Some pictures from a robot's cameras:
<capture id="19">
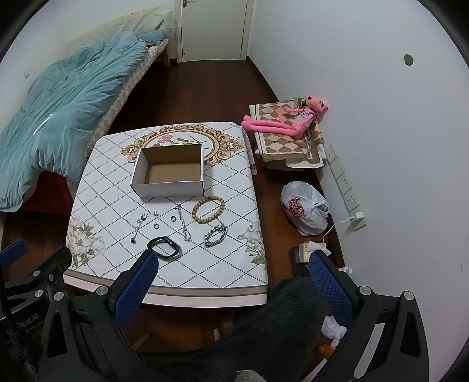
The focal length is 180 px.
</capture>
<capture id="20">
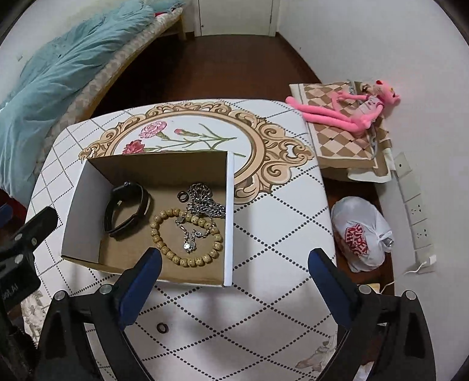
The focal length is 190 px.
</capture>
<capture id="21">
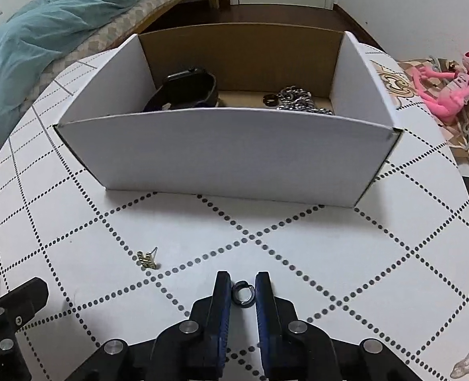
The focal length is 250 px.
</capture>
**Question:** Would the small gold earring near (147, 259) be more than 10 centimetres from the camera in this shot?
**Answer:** Yes.

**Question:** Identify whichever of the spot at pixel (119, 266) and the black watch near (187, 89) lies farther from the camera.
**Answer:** black watch near (187, 89)

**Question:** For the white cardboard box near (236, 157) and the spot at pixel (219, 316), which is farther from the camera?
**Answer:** white cardboard box near (236, 157)

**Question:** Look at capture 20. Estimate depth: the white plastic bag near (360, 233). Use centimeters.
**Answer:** 46.3

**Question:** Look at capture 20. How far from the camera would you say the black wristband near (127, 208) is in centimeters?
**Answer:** 21.5

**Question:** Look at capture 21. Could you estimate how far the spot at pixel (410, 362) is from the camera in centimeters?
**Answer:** 8.6

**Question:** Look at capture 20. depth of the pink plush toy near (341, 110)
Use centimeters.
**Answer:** 64.1

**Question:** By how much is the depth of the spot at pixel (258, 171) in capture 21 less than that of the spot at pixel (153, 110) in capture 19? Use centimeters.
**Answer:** 115.7

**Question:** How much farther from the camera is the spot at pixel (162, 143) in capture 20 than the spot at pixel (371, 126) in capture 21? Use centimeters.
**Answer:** 17.7

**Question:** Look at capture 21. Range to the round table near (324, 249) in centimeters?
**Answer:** 13.1

